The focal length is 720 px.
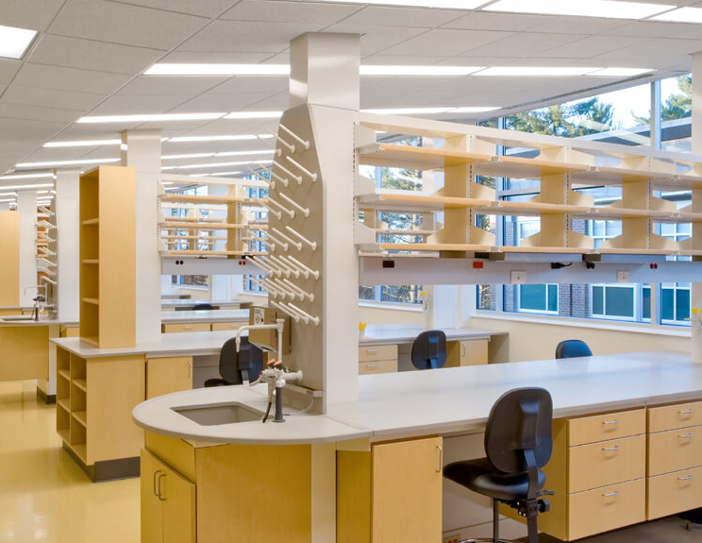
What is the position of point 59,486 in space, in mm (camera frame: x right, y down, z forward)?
(-2156, 1594, 5277)

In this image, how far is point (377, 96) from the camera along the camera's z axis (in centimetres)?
593

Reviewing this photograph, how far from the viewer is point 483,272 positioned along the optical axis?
13.4 feet

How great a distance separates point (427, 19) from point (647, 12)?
1254mm

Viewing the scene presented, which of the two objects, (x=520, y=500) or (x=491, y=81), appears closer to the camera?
(x=520, y=500)

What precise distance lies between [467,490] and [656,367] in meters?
1.71

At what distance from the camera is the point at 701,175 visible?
15.7ft

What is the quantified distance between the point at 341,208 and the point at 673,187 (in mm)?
2686

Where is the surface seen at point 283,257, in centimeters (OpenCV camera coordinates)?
(-35, -7, 377)

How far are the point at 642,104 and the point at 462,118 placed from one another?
191 centimetres

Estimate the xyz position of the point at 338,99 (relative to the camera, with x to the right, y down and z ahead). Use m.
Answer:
(-0.07, -0.88, 3.74)

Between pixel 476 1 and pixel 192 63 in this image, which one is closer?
pixel 476 1

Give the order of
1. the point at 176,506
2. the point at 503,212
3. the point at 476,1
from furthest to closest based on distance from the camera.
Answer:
the point at 503,212, the point at 476,1, the point at 176,506

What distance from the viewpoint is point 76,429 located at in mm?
5680

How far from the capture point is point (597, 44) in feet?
15.2

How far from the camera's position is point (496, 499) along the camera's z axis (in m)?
3.22

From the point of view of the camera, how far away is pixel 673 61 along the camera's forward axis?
5.32m

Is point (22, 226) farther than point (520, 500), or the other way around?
point (22, 226)

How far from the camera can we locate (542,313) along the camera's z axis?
7.47 meters

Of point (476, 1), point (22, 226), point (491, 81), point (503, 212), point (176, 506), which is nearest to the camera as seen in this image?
point (176, 506)

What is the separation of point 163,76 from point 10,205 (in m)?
11.7

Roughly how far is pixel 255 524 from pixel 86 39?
2.62 meters

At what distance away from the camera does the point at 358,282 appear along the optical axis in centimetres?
354
